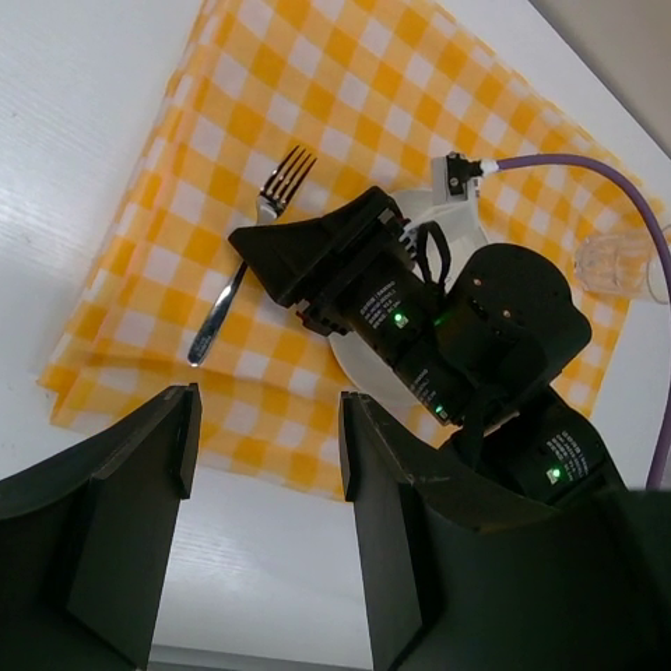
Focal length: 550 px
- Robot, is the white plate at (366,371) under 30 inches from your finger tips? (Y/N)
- Y
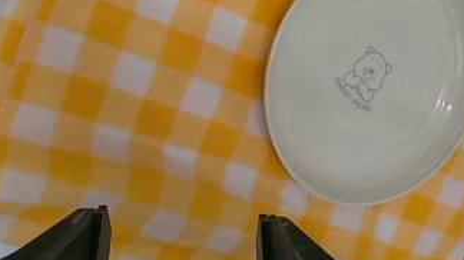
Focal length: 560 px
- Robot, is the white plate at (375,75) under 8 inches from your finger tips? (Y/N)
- N
